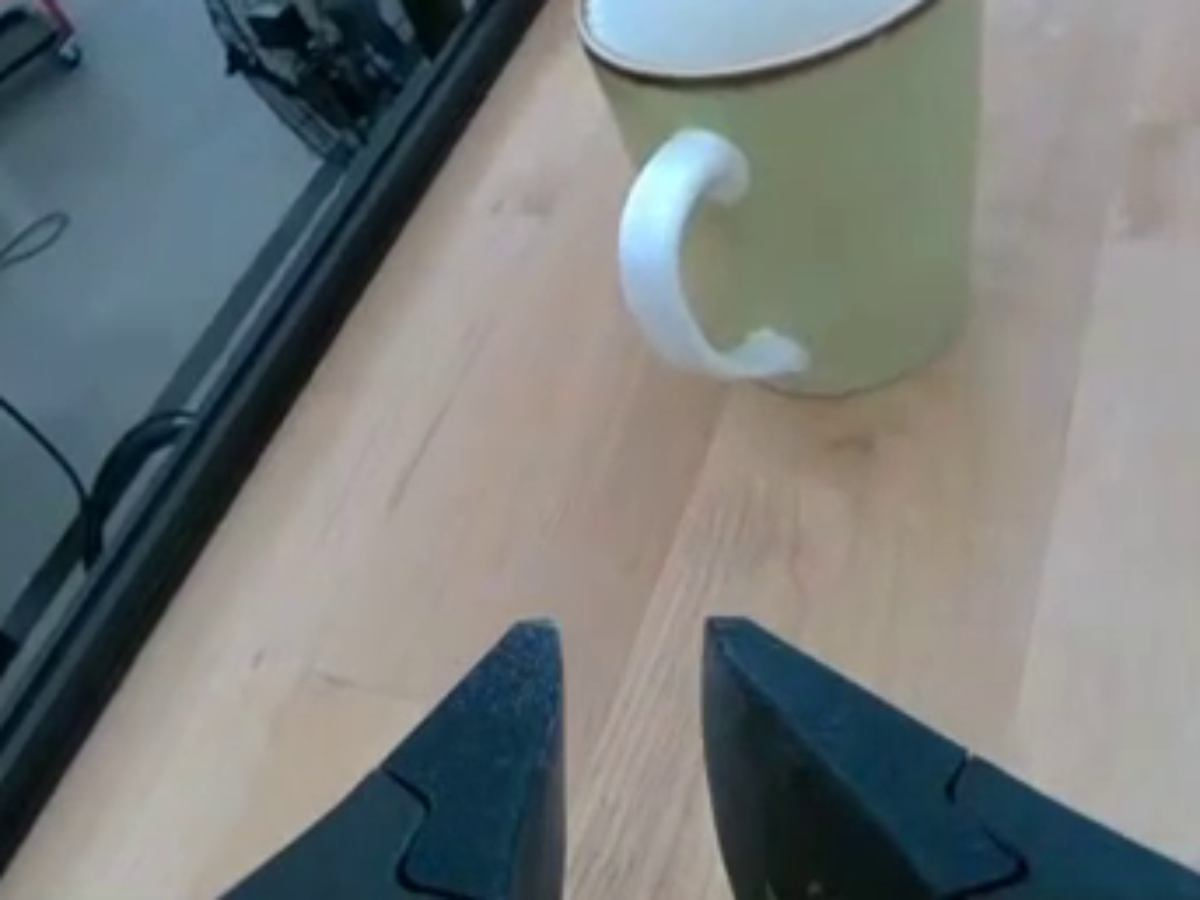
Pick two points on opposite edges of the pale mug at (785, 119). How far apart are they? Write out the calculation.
Physical size ≈ 8.6 cm
Opposite edges: (617, 119), (977, 119)
Size in the image = 977 - 617 = 360 px
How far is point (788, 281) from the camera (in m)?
0.29
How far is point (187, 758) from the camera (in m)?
0.33
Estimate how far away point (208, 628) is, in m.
0.36
